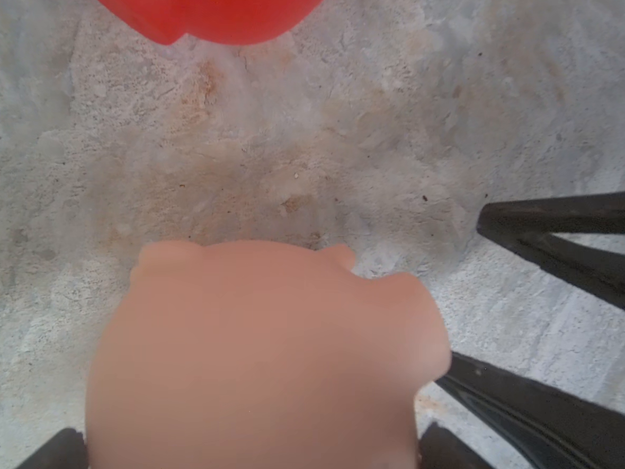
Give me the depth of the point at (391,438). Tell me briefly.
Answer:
Looks like 86 mm.
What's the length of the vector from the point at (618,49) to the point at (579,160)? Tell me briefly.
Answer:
roughly 52 mm
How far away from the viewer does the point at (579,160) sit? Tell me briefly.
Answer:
Estimated at 206 mm.
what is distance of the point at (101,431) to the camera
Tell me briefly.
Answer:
The point at (101,431) sits about 76 mm away.
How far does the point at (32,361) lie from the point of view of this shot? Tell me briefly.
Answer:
Maybe 139 mm.
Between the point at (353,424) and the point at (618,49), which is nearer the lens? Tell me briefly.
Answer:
The point at (353,424).
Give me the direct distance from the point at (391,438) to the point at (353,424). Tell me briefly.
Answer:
The distance is about 11 mm.
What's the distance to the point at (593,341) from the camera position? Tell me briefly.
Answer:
Roughly 228 mm from the viewpoint.
